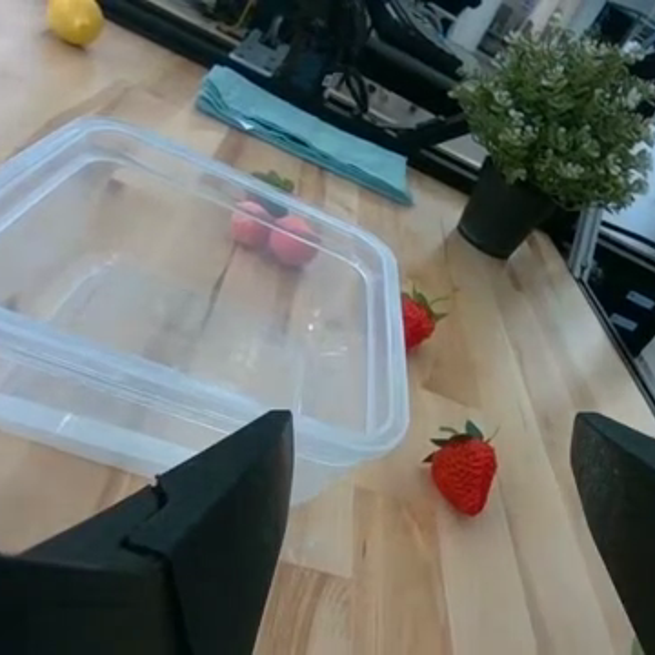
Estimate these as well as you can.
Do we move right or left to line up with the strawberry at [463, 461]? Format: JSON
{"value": "right"}
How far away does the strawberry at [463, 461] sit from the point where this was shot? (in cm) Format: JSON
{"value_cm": 29.3}
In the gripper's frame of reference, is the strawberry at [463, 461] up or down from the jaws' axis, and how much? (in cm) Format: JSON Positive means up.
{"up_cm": -10.4}
